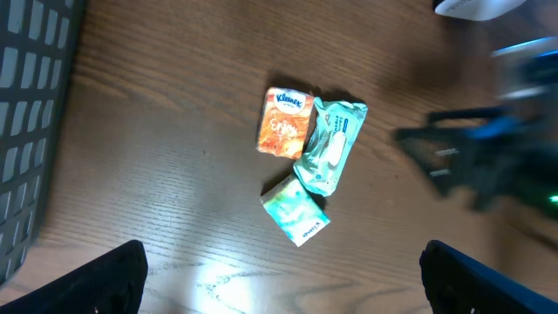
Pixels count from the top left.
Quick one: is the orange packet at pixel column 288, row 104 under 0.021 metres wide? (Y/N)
N.
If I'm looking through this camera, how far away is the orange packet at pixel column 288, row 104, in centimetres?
Around 31 centimetres.
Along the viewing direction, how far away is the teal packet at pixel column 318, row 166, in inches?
13 inches or so.
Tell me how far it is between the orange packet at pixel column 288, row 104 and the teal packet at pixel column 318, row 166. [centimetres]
Estimated: 8 centimetres.
